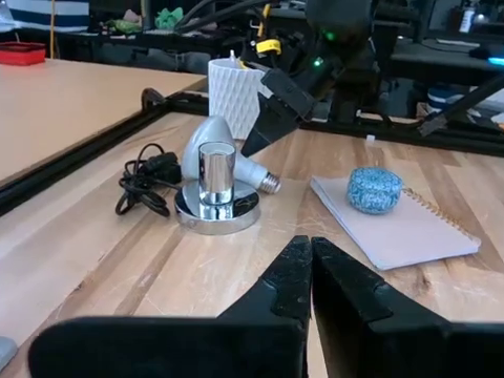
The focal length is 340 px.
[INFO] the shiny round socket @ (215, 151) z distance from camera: 0.355 meters
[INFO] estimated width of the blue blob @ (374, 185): 0.059 meters
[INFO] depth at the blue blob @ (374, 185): 0.386 meters
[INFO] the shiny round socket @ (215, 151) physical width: 0.035 meters
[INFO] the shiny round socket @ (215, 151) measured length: 0.067 meters
